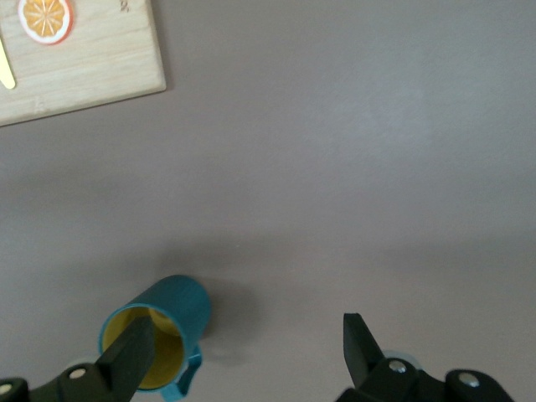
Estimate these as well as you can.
> Is the cup within 2 in of the gripper's line of approach? Answer in JSON.
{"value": false}
> So is the small handle left of the fingers, or right of them? Answer in JSON.
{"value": "left"}
> Does pointing the jaws straight at the small handle require an upward or a downward shift in the gripper camera image? Answer in JSON.
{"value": "down"}
